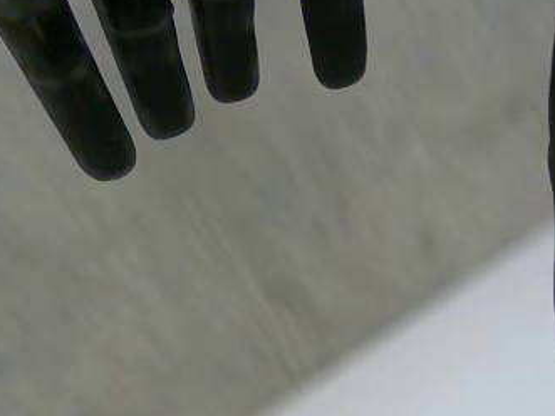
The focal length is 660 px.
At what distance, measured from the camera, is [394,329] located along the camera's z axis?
0.74m

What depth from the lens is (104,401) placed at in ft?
2.13

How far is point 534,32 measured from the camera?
0.82 m

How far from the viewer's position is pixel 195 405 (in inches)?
26.73

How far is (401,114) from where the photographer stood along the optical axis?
75.7cm

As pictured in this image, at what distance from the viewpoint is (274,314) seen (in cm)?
70.7

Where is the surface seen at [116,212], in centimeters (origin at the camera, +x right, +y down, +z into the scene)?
(-15.4, 0.5, 65.8)

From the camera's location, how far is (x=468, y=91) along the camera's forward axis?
0.79 m

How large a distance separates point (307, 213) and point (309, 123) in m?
0.10

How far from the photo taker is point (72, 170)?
64.5cm

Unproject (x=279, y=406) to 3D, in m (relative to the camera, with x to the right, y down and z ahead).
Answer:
(0.002, 0.216, 0.702)

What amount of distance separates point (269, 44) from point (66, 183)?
0.816ft

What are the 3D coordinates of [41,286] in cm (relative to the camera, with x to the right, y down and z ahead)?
(-22.0, 7.4, 63.4)

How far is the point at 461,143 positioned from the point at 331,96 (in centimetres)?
17.5

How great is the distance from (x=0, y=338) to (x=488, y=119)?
1.922ft

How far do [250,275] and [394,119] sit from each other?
0.796 feet

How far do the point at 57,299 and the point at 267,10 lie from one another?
0.36m

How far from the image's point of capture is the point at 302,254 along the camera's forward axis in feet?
2.36
